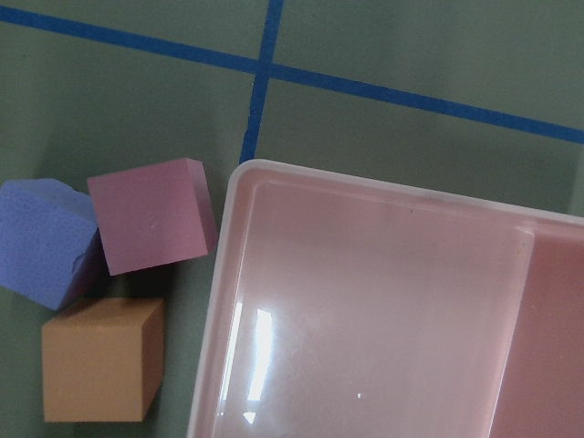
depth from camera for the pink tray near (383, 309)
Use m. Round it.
Roughly 0.32 meters.
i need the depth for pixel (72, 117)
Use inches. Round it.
About 12 inches.
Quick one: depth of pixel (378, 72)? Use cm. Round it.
Estimated at 31 centimeters.
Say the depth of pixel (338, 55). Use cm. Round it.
30 centimeters.
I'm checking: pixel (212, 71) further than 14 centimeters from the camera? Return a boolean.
true
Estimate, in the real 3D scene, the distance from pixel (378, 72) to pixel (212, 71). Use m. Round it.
Roughly 0.12 meters in a straight line.
